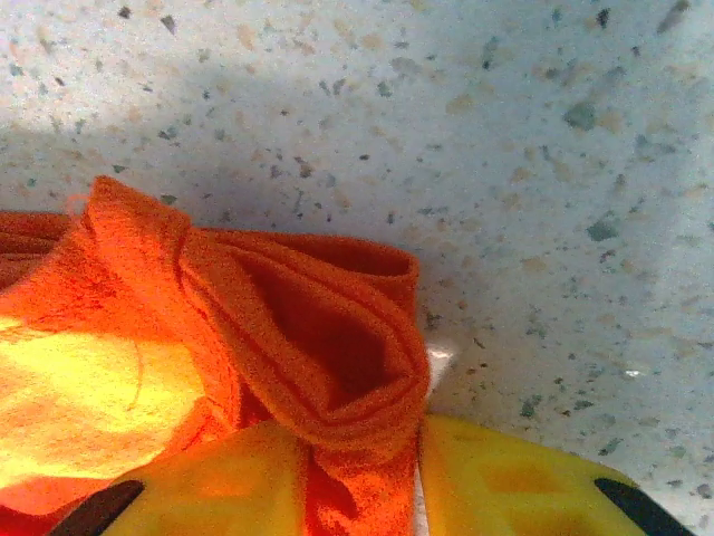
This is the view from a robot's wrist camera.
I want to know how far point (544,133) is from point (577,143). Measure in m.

0.005 m

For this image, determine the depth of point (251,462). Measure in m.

0.070 m

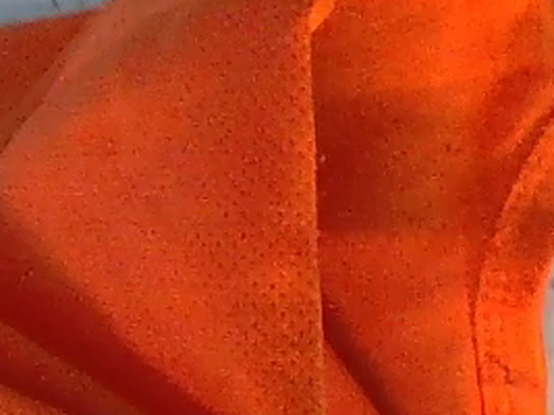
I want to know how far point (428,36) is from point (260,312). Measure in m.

0.091 m

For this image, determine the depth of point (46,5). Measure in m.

0.220 m

